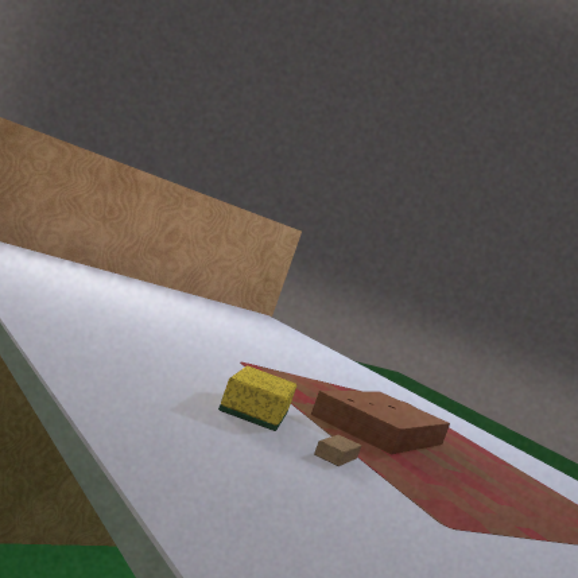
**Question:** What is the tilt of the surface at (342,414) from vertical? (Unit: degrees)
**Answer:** 0°.

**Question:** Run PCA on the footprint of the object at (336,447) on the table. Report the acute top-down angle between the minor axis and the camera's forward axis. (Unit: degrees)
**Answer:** 65°.

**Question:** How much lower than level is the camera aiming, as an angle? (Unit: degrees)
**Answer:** 3°.

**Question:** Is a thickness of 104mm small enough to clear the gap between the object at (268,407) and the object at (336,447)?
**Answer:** No.

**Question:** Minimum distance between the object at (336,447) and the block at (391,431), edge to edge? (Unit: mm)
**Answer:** 81mm.

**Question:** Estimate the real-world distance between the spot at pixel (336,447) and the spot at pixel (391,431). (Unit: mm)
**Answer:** 137mm.

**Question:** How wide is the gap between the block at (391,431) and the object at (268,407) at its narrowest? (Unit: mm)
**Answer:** 43mm.

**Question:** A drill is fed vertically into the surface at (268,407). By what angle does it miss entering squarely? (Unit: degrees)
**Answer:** 90°.

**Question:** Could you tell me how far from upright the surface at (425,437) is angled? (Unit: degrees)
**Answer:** 0°.

